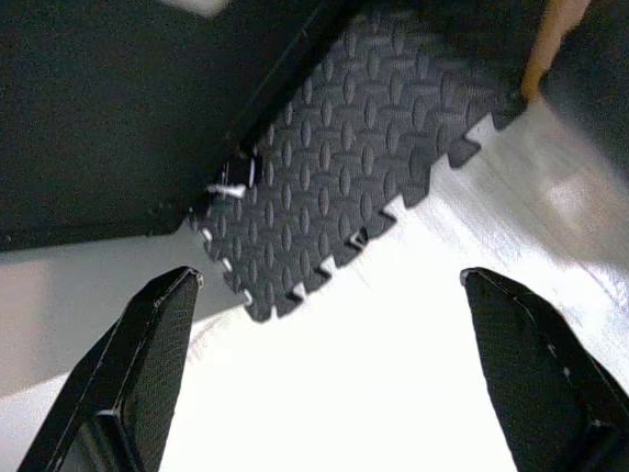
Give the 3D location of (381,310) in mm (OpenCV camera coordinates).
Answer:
(84, 93, 570)

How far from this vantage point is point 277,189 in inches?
23.15

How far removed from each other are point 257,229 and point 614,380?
0.560 metres

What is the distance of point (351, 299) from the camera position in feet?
1.935

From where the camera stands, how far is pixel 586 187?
1.511ft

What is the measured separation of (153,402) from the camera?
0.079m

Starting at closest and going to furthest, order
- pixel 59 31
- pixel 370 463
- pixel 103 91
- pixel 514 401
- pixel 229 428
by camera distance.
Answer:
pixel 514 401
pixel 59 31
pixel 103 91
pixel 370 463
pixel 229 428

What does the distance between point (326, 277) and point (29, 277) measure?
337 millimetres

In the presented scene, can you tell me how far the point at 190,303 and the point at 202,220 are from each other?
57.5cm

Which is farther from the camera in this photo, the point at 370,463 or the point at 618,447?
the point at 370,463

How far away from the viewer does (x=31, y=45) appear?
273 millimetres

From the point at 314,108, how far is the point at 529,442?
500 millimetres

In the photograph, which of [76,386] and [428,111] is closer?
[76,386]

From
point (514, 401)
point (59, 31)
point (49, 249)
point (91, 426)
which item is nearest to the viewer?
point (91, 426)

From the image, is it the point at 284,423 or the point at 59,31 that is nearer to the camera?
the point at 59,31

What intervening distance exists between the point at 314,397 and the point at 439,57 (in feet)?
1.532

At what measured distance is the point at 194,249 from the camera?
25.44 inches

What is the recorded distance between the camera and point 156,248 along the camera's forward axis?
587 mm

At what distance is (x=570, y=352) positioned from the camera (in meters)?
0.076

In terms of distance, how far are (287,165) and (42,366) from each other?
1.128 ft

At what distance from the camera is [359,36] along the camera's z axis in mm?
507

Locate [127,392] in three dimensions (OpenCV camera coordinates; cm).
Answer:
(-2.9, 2.4, 6.9)

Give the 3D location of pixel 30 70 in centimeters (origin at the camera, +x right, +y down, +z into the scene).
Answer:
(-18.7, -10.9, 28.6)
